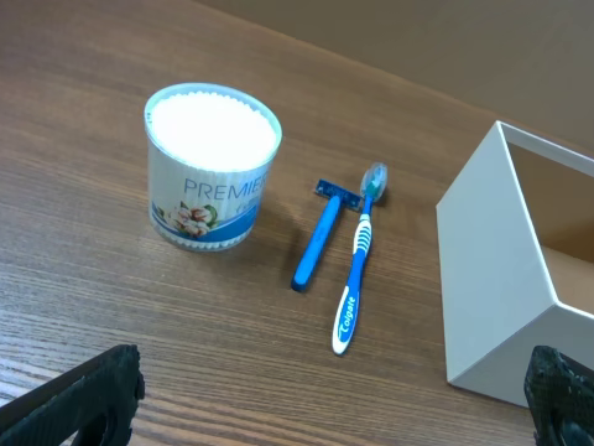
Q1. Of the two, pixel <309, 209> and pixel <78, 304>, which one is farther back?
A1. pixel <309, 209>

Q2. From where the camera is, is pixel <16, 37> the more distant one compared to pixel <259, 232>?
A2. yes

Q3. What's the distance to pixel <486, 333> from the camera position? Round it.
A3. 0.23m

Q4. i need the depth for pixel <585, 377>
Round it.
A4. 0.07m

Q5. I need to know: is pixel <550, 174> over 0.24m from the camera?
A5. yes

